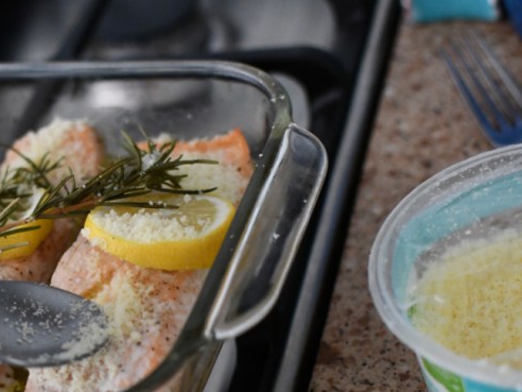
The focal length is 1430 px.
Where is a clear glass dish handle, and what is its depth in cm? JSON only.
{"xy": [271, 235], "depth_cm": 54.1}
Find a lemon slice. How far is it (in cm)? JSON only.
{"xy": [162, 231], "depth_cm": 57.6}
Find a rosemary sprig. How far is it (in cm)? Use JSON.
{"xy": [89, 193], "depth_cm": 61.1}
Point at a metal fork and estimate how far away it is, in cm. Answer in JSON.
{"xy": [494, 95], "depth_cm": 69.5}
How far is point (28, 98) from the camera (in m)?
0.73
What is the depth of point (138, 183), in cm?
59.8
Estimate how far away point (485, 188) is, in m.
0.55
